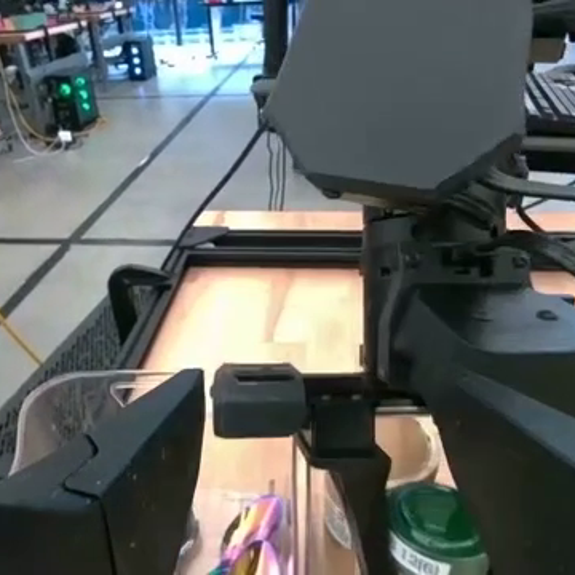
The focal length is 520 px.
For the fingers to point right at the green-lidded jar at pixel column 436, row 527, the wrist-cam view says move down.
The green-lidded jar at pixel column 436, row 527 lies to the gripper's right.
The camera depth at the green-lidded jar at pixel column 436, row 527 is 7.9 inches.
